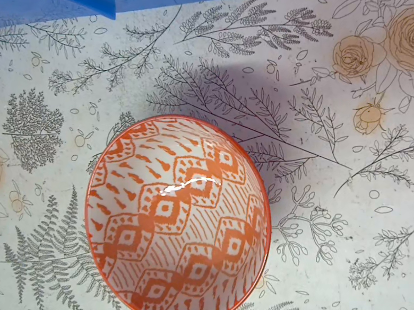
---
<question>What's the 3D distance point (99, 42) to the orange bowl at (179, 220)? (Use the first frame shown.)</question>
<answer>14 cm</answer>
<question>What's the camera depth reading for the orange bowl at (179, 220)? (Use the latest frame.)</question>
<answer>27 cm</answer>
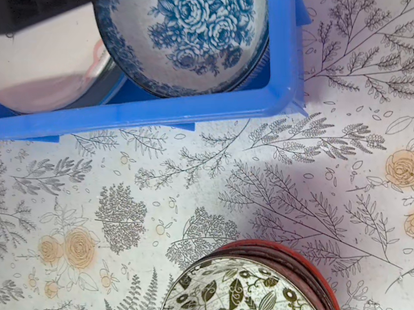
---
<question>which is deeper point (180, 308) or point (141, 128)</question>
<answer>point (141, 128)</answer>
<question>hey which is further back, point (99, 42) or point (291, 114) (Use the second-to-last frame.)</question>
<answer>point (99, 42)</answer>
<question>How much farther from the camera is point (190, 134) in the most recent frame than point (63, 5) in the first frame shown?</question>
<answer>6 cm</answer>
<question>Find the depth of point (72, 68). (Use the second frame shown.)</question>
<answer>33 cm</answer>
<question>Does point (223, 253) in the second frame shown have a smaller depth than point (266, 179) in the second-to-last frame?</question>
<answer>yep</answer>
